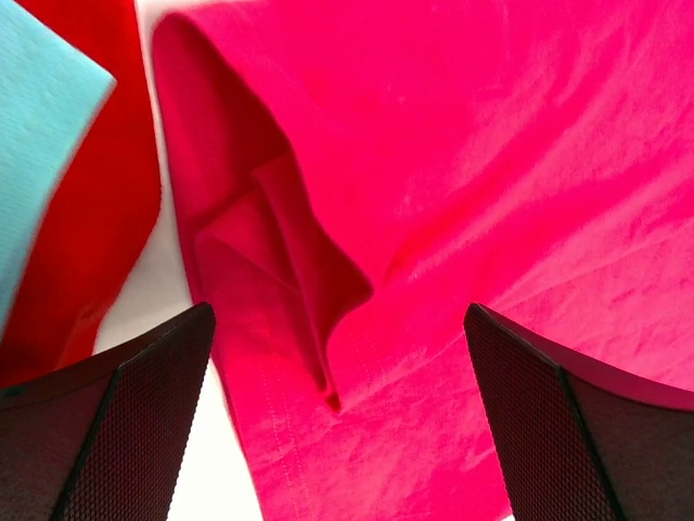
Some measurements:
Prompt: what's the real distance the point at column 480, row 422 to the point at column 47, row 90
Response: The actual distance between the point at column 480, row 422 and the point at column 47, row 90 is close to 0.237 m.

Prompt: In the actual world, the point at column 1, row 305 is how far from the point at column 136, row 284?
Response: Measured point to point, the point at column 1, row 305 and the point at column 136, row 284 are 0.053 m apart.

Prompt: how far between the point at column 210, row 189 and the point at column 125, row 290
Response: distance from the point at column 210, row 189 to the point at column 125, row 290 is roughly 0.046 m

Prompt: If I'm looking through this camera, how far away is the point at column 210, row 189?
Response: From where the picture was taken, the point at column 210, row 189 is about 0.150 m away.

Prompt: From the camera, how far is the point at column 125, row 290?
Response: The distance from the camera to the point at column 125, row 290 is 0.147 m.

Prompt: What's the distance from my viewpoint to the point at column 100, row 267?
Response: By my estimate, the point at column 100, row 267 is 0.127 m from the camera.

